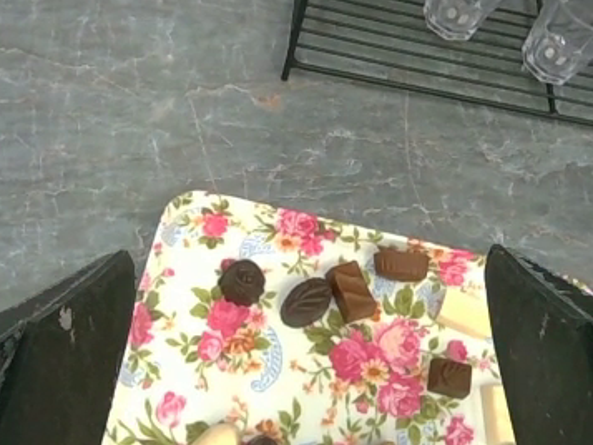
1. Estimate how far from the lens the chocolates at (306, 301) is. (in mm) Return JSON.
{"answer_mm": 405}
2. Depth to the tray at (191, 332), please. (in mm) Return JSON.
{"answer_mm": 396}
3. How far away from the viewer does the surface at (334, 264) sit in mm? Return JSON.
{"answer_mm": 428}
